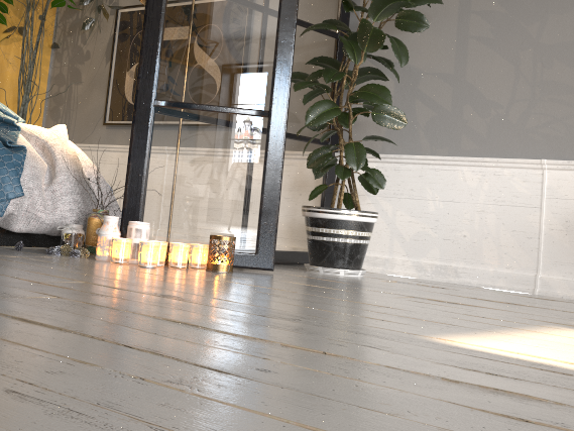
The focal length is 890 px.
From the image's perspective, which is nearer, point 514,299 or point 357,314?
point 357,314

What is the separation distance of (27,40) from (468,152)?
3.10 m

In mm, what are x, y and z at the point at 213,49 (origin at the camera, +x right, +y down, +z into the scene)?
(-311, -697, 3721)

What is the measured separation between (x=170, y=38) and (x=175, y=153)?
485 mm

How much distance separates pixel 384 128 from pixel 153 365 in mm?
3299

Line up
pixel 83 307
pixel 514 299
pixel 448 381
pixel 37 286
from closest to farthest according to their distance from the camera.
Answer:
pixel 448 381
pixel 83 307
pixel 37 286
pixel 514 299

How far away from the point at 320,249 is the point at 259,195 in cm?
47

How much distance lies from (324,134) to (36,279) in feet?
6.42

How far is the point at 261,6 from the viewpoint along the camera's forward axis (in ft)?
12.3

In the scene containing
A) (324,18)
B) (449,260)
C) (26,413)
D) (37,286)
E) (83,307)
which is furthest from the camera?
(324,18)

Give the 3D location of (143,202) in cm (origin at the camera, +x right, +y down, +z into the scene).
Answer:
(-59, -6, 371)

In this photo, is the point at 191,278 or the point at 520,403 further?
the point at 191,278

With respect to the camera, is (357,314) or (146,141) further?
(146,141)

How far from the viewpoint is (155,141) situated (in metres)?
3.71

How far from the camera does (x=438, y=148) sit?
14.3ft

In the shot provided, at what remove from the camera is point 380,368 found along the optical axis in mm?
1578

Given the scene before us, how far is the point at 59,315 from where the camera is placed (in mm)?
1864

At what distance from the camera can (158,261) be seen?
3.50 m

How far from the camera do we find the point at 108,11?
6.08 metres

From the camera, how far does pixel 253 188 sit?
3.74m

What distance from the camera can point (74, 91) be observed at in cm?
626

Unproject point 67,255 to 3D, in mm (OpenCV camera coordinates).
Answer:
(-886, 159, 3653)

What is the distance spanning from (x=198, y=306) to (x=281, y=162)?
5.00 feet
